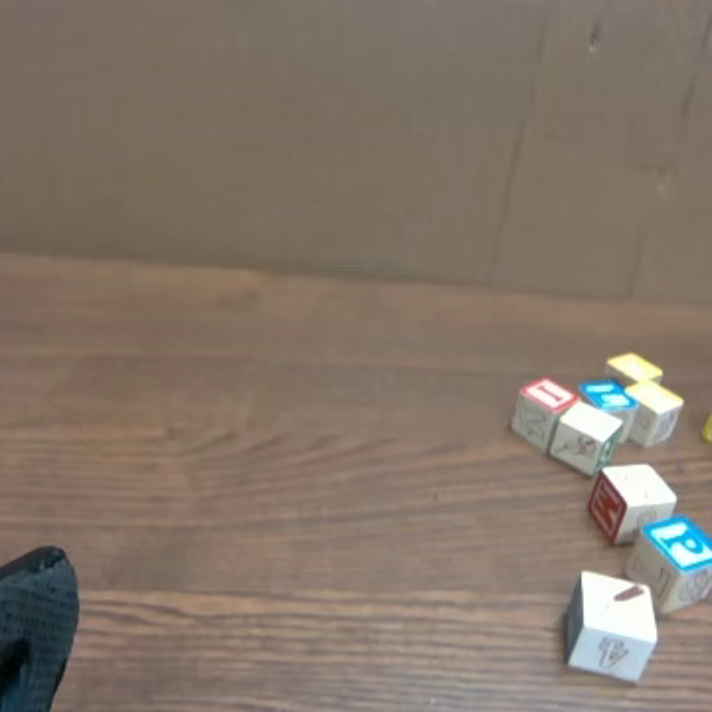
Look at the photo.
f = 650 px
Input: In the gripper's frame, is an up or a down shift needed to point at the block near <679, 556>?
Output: down
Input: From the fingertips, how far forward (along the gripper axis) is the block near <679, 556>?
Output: 157 millimetres
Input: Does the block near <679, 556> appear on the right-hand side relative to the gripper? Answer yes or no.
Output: yes
